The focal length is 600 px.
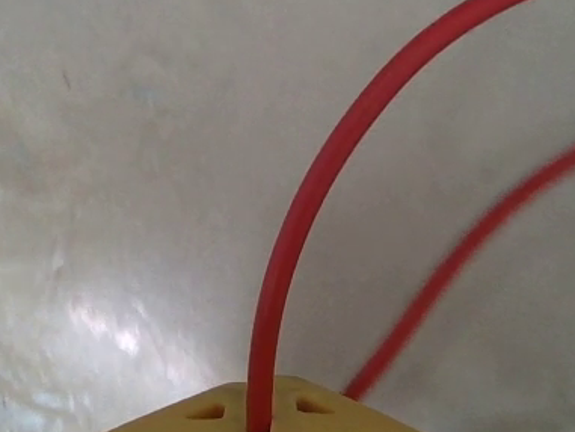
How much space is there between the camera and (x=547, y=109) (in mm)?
96

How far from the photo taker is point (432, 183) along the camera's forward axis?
101mm

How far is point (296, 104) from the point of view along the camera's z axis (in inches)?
4.00

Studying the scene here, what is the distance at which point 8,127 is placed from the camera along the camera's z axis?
0.359 feet

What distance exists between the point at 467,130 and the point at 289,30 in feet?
0.111

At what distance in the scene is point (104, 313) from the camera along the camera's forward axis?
0.114 metres

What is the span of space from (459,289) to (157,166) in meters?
0.057

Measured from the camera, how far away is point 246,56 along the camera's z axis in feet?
0.332

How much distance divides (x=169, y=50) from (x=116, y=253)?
3.9 centimetres

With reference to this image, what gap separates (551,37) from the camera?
0.094m

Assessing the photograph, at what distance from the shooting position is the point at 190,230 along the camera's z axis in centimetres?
10.8

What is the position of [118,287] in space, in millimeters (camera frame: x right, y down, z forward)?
(-32, 14, 112)

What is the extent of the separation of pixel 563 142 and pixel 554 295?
0.025 m

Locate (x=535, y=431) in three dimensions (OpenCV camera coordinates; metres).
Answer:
(0.043, 0.037, 0.106)
